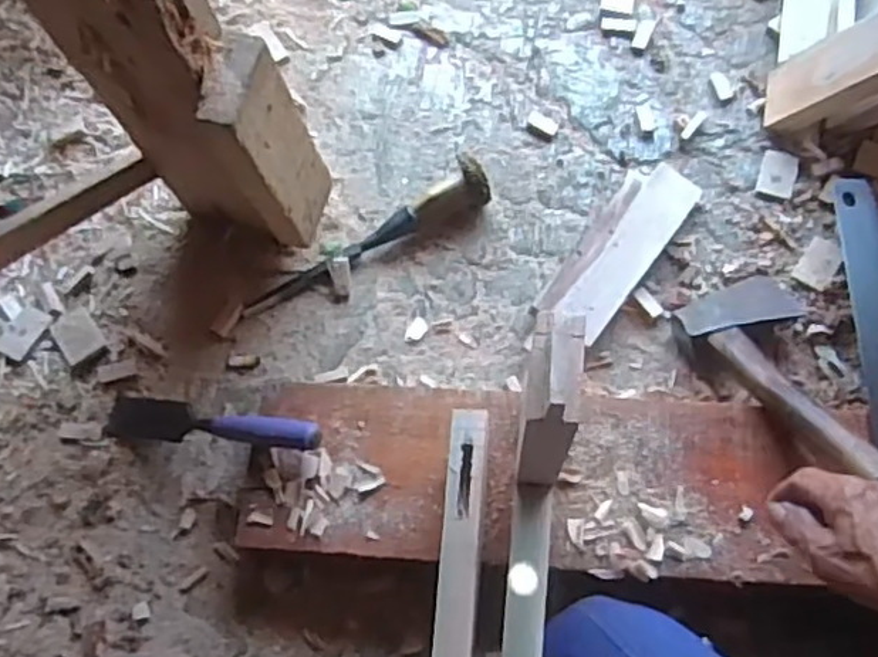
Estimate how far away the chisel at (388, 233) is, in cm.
85.8
